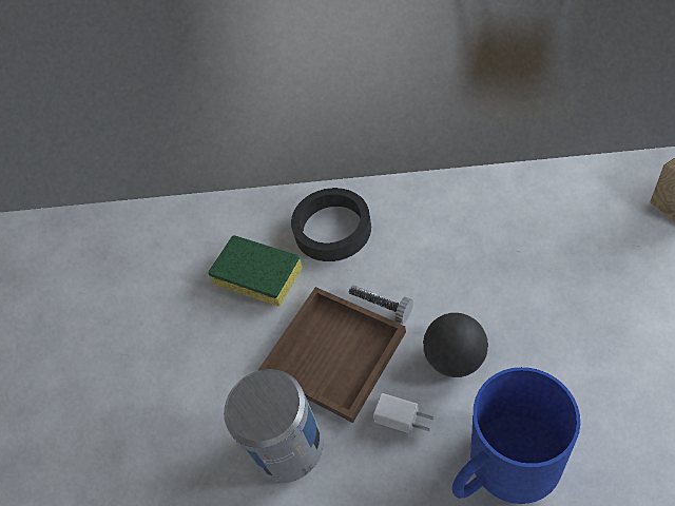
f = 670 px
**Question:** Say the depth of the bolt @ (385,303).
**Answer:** 74.6 cm

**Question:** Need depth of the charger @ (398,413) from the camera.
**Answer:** 66.6 cm

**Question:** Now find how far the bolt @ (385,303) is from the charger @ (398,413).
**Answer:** 13.2 cm

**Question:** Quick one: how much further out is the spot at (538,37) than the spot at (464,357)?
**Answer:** 159.4 cm

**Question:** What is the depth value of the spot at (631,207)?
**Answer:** 79.6 cm

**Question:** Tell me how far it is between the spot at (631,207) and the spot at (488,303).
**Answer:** 22.1 cm

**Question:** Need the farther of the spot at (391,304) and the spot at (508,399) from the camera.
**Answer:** the spot at (391,304)

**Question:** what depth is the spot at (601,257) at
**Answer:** 76.1 cm

